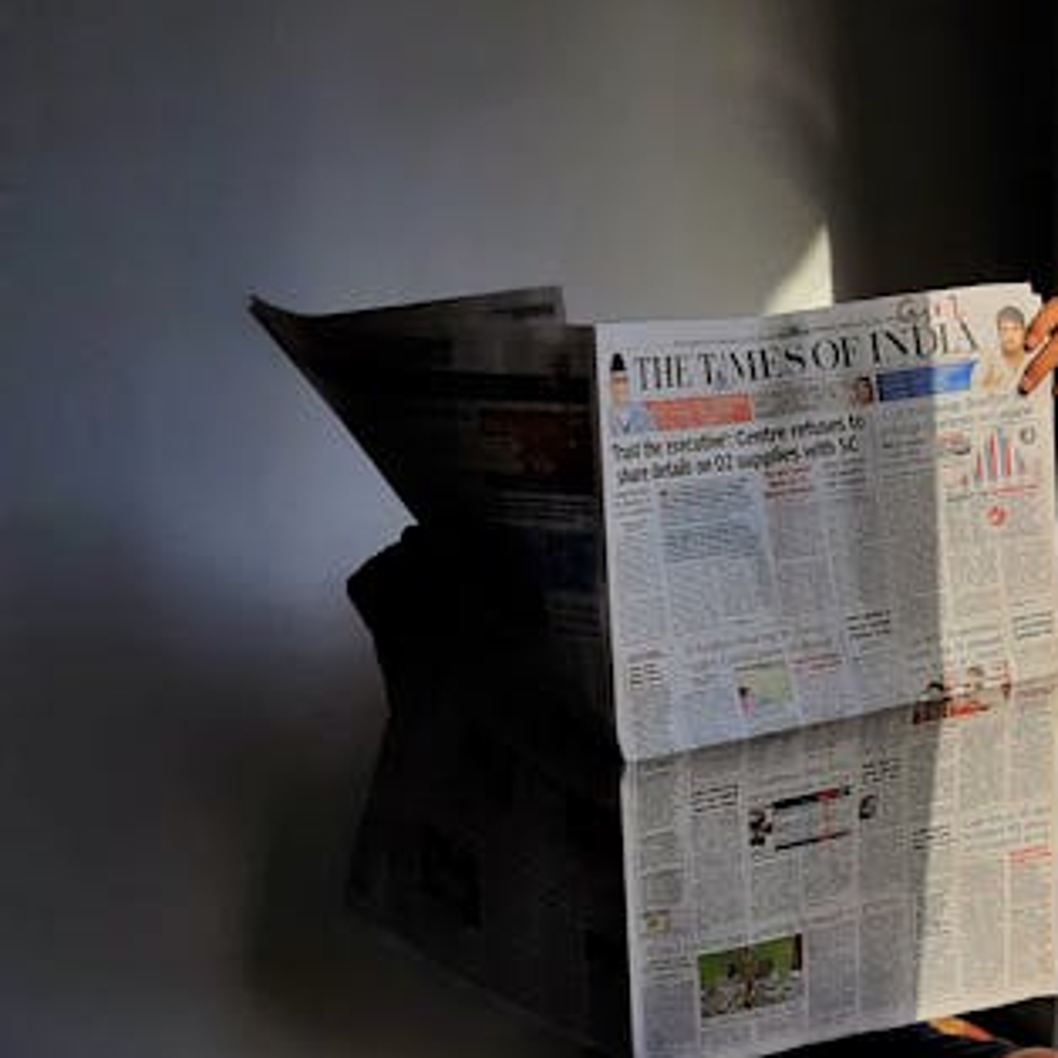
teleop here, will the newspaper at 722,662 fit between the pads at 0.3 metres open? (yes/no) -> no
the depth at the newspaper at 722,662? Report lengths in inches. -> The depth is 70.6 inches.
